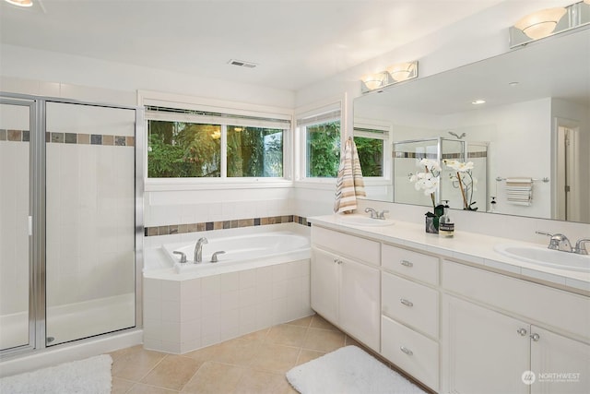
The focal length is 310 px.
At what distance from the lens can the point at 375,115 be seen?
279cm

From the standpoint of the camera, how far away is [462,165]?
2080mm

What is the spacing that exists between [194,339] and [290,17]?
7.80ft

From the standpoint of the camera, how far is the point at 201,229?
3426 mm

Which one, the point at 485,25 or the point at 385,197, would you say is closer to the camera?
the point at 485,25

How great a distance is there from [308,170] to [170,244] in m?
1.80

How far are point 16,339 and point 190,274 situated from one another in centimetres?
125

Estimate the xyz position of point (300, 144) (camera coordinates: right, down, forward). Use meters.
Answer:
(0.08, -0.66, 3.94)

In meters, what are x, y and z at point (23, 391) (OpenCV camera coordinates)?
(-1.60, 1.14, 1.84)

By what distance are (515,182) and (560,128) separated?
13.7 inches

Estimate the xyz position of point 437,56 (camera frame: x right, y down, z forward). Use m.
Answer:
(1.04, -1.02, 2.28)

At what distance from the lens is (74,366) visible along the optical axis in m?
2.08

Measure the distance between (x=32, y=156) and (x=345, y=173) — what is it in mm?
2436

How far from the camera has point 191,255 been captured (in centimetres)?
313

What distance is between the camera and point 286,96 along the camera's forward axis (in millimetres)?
3869

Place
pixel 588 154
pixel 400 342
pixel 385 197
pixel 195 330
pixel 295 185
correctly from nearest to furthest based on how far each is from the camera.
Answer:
1. pixel 588 154
2. pixel 400 342
3. pixel 195 330
4. pixel 385 197
5. pixel 295 185

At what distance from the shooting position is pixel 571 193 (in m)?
1.61

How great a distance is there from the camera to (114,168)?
2650mm

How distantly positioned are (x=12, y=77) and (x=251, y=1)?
7.08ft

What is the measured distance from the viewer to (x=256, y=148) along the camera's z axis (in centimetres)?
390

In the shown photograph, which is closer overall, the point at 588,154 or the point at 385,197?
the point at 588,154

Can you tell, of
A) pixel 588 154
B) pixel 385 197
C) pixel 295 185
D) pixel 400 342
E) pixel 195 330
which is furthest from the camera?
pixel 295 185

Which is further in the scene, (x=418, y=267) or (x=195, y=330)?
(x=195, y=330)
